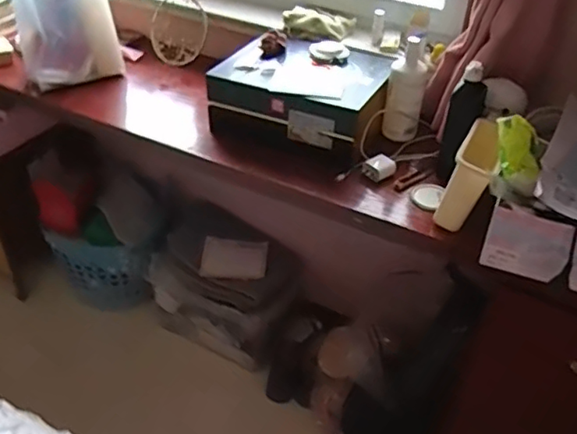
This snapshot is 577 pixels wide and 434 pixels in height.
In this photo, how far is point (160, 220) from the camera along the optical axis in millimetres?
1722

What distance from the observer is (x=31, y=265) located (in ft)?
5.803

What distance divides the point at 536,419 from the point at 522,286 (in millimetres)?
274

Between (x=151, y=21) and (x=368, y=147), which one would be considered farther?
(x=151, y=21)

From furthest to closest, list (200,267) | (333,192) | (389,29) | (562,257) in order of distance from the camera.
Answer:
(200,267), (389,29), (333,192), (562,257)

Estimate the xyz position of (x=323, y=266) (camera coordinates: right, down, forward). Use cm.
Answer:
(9.2, 12.8, 154.1)

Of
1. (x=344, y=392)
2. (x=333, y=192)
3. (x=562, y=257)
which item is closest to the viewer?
(x=562, y=257)

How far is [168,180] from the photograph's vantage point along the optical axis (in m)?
1.725

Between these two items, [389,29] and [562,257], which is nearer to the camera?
[562,257]

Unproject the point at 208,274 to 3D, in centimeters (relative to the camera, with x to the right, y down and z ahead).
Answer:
(-21.5, 15.4, 160.2)

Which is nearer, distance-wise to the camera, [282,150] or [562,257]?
[562,257]

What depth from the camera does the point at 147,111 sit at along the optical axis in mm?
1575

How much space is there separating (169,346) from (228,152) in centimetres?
79.4

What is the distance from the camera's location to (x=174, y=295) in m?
1.664

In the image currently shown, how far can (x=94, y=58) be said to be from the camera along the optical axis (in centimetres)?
130.4

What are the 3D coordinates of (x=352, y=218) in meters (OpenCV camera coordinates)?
(0.109, 0.002, 1.009)

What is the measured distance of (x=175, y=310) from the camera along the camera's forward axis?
5.510 feet

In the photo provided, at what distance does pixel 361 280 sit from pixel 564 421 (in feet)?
1.761

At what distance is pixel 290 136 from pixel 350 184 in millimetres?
142

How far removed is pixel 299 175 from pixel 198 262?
0.592 meters

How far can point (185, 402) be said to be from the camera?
172.8cm

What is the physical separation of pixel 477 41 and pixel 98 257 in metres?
1.146

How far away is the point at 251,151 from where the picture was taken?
3.800ft
